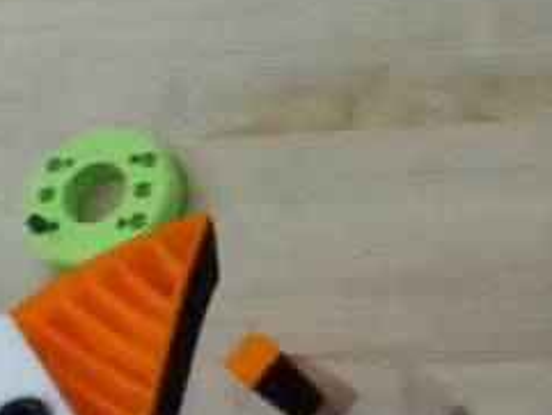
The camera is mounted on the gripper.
Prompt: Please report the distance between the lens and the surface at (x=342, y=319). Give it in m.
Response: 0.434

Prompt: camera to the surface at (x=81, y=37) distance pls
Give it in m.
Response: 0.572

Prompt: Give me the depth of the surface at (x=310, y=312). Give it in m.
Response: 0.440

Prompt: What distance is the surface at (x=415, y=182) from the camera at? Give it in m.
Response: 0.456

Prompt: the camera and the surface at (x=427, y=182) more than 0.3 m apart?
Response: yes

Prompt: Give me the range from the camera to the surface at (x=363, y=397). Give it in m.
Response: 0.413

